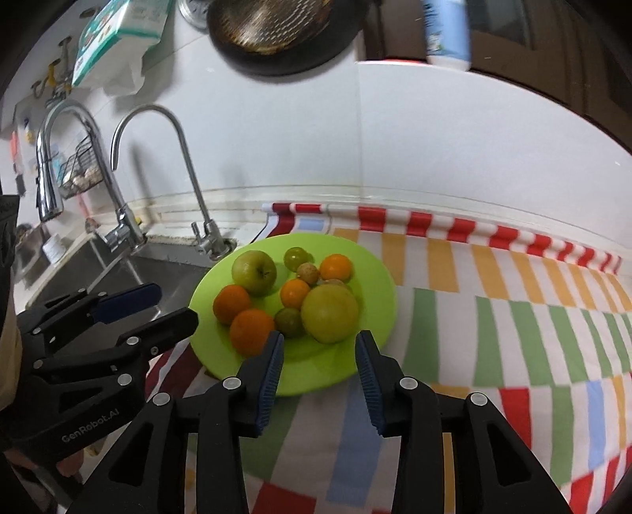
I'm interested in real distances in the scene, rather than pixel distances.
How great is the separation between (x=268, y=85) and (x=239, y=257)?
24.9cm

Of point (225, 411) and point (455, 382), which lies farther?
point (455, 382)

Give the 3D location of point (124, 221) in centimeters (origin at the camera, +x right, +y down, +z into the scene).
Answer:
(-43.1, -11.2, 40.2)

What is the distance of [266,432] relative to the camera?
15.5cm

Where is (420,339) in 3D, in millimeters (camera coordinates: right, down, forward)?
(94, 64, 209)

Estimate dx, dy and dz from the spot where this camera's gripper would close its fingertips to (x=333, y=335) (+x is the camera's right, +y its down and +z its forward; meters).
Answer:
(0.010, 0.015, 0.063)

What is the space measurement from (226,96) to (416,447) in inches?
17.01

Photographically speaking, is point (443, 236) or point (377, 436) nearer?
point (377, 436)

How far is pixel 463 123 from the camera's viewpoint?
230 mm

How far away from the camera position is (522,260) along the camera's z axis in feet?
0.894

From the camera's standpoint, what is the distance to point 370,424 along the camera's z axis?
156mm

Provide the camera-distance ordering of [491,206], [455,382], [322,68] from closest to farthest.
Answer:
[455,382]
[322,68]
[491,206]

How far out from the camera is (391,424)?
63 mm

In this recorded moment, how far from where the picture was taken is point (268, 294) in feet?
0.869

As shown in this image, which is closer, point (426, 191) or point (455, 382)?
point (455, 382)

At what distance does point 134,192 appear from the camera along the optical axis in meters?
0.479

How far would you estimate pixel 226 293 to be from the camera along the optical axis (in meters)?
0.221

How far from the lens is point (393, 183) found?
32.1cm

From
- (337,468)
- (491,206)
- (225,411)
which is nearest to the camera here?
(225,411)

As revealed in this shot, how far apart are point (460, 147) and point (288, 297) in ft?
0.947

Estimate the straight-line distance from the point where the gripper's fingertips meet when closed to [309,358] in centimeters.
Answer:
7.7

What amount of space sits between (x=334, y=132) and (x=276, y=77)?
11.9cm

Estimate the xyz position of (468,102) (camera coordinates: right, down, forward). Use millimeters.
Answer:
(187, -213, 208)

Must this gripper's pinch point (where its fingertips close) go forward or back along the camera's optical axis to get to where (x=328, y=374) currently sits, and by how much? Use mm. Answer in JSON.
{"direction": "forward", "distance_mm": 47}

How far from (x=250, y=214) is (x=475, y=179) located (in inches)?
14.49

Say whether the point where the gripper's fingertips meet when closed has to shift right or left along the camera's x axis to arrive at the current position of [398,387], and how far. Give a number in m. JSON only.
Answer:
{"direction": "right", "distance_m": 0.026}

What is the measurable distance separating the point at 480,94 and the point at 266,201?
36.3 cm
